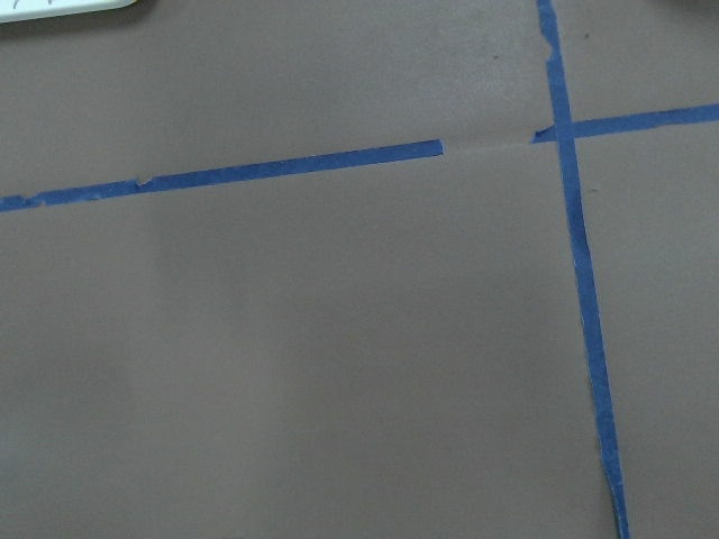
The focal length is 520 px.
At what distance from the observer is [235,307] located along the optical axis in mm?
319

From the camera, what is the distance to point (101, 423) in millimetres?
321

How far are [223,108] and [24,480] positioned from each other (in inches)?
10.42

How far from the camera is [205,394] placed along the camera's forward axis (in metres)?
0.32

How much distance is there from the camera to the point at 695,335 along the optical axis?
0.29 meters

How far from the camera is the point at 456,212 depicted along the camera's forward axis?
0.31 metres

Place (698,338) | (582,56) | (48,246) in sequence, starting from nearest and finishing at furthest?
(698,338) → (582,56) → (48,246)

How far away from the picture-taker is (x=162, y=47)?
34.3 centimetres

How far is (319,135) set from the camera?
325 millimetres

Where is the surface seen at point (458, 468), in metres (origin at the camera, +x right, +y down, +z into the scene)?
(0.056, 0.114, 0.296)

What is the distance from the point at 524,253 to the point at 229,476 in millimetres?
219

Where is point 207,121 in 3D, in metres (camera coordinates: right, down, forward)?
(-0.099, -0.094, 0.334)

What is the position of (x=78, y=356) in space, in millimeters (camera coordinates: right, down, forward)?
(-178, 56, 327)

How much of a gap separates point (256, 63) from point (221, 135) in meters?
0.05

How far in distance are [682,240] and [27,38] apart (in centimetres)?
44.0

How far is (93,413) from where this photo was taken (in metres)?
0.32

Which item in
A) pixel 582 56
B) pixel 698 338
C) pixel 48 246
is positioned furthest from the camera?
pixel 48 246

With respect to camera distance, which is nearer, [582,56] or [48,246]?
[582,56]

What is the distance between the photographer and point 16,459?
324mm

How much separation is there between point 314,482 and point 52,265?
8.51 inches

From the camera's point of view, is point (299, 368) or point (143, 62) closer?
point (299, 368)

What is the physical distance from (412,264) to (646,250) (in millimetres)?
133
